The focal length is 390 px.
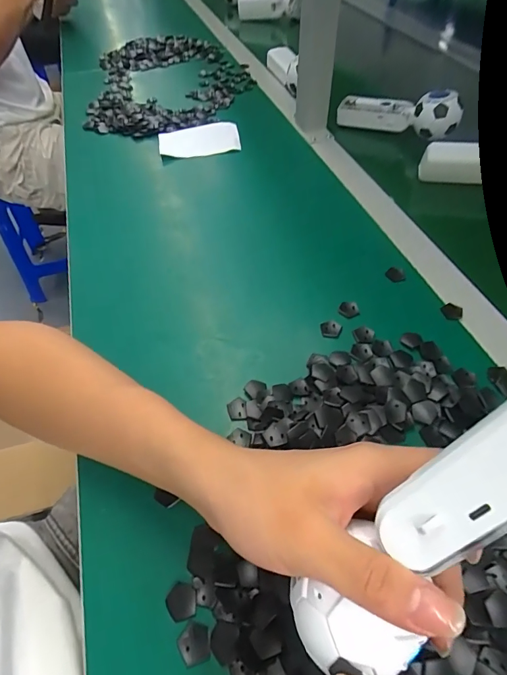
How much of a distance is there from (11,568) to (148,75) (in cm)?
82.3

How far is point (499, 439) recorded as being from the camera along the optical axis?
135mm

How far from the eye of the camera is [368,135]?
0.594m

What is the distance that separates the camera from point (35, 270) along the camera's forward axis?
138.3 centimetres

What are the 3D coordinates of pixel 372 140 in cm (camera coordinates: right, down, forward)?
(18.1, -30.0, 59.6)

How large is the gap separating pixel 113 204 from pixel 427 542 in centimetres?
49.2

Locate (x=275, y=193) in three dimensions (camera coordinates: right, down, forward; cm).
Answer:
(2.7, -17.8, 48.6)

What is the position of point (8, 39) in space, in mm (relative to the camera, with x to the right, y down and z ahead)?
(-506, -618, 811)

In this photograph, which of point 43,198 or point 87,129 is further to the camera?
point 43,198

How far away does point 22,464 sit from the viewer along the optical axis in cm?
84.9

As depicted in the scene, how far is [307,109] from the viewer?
59.4 centimetres

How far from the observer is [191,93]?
2.247 feet

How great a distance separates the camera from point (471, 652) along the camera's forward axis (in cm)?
21.5

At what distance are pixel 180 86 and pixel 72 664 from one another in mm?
814

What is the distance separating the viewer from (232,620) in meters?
0.231

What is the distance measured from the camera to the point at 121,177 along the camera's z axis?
0.536 m

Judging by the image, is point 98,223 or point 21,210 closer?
point 98,223

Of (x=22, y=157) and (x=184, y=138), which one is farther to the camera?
(x=22, y=157)

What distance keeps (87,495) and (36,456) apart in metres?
0.702

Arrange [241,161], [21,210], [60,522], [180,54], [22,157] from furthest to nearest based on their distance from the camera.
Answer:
[21,210], [22,157], [180,54], [241,161], [60,522]

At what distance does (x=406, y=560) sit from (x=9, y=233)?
1.529 m

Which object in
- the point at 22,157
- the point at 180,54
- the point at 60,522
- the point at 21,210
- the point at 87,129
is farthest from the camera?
the point at 21,210

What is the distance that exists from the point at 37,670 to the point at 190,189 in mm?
505
